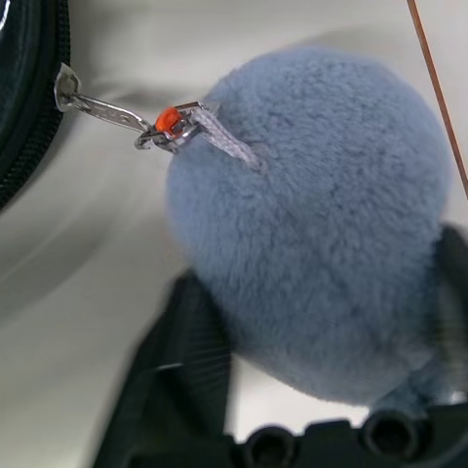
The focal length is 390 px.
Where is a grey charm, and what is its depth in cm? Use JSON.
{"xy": [308, 224], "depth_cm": 7.9}
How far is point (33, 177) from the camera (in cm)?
10.8
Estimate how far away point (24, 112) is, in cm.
10.2
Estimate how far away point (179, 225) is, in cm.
8.8
